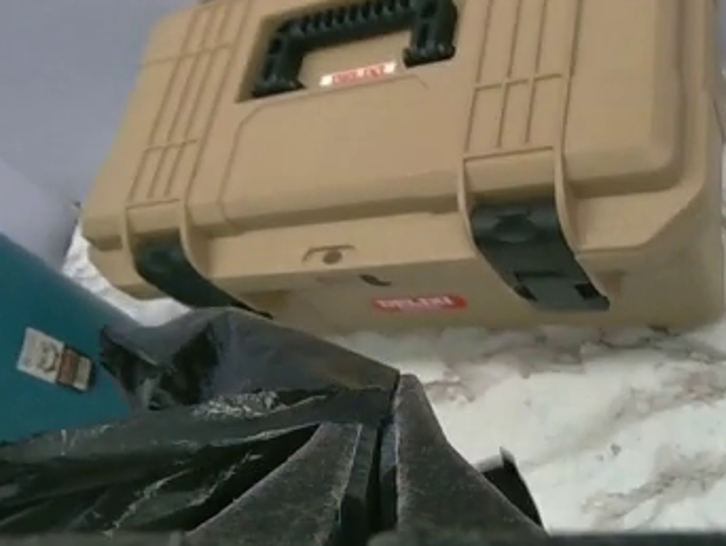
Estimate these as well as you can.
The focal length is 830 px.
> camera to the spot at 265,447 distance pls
Approx. 0.145 m.
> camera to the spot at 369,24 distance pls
Approx. 0.551 m.
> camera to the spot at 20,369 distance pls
Approx. 0.583 m.
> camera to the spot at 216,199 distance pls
Approx. 0.543 m.
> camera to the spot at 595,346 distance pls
Approx. 0.596 m.
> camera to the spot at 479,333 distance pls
Approx. 0.652 m.
